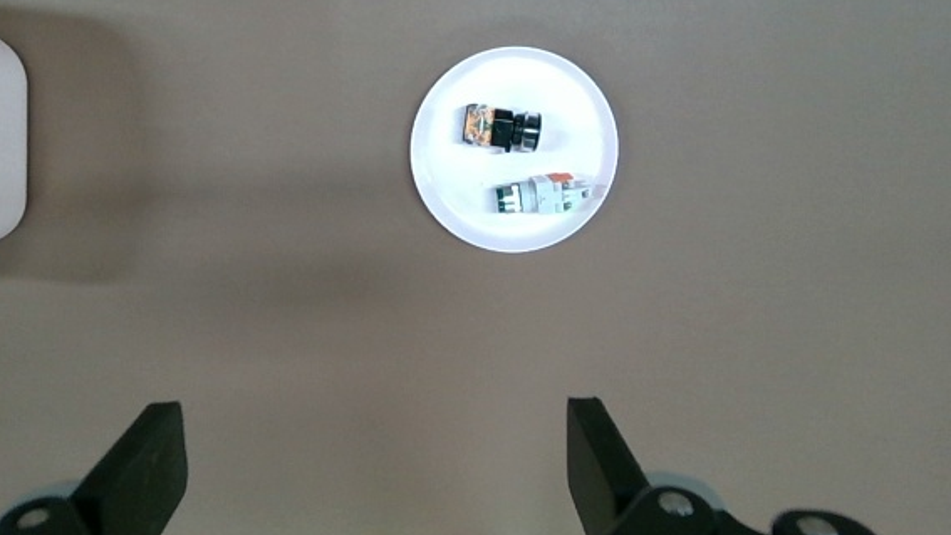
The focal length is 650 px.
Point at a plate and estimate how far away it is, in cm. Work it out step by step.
Location: (457, 173)
Opposite edges: (441, 223), (588, 76)
Span in pixels = sqrt((588 - 441)^2 + (223 - 76)^2) = 208 px
Real span ≈ 18.7 cm
Distance = focal length * real span / span in pixels = 650 * 18.7 / 208 = 58.4 cm
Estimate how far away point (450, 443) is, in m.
0.643
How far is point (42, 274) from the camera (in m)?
0.631
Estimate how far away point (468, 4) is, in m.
0.578
